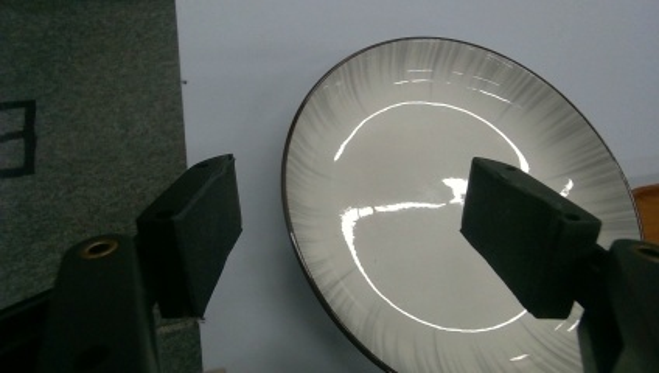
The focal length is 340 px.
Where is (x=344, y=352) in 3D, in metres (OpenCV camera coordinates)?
(0.007, 0.076, 0.154)

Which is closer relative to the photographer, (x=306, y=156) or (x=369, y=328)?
(x=369, y=328)

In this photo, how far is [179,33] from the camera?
0.201 m

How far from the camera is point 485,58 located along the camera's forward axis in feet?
0.648

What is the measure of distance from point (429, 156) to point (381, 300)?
85 mm

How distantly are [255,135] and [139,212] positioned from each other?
29.80 inches

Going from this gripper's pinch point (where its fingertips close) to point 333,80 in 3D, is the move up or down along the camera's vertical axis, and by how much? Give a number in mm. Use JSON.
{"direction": "up", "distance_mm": 50}

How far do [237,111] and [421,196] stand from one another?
0.113m

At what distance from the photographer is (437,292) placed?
16.5 centimetres

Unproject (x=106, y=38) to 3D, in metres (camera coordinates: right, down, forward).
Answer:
(-0.638, -0.425, 0.956)

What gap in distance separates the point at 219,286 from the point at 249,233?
2.8cm

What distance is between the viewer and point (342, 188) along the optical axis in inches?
6.87

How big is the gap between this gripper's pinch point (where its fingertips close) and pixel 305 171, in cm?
5.7

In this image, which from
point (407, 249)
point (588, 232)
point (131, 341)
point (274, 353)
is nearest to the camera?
point (131, 341)

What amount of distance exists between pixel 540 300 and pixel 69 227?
3.140ft

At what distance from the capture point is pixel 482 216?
0.101 m

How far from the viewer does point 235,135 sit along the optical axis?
185mm

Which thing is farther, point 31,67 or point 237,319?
point 31,67

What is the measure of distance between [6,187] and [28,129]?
0.152m

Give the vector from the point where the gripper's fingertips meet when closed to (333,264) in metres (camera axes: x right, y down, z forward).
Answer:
(-0.003, 0.040, 0.046)

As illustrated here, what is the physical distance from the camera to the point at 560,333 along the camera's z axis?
0.160m

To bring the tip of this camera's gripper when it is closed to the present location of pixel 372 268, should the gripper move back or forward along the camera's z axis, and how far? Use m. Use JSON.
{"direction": "forward", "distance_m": 0.055}

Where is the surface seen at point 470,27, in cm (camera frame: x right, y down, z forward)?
(10.3, -11.7, 24.6)

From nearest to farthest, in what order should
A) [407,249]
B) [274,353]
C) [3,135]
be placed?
[274,353] < [407,249] < [3,135]

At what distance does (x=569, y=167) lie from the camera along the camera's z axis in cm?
19.4

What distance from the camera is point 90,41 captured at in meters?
0.945

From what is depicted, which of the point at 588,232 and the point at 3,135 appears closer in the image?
the point at 588,232
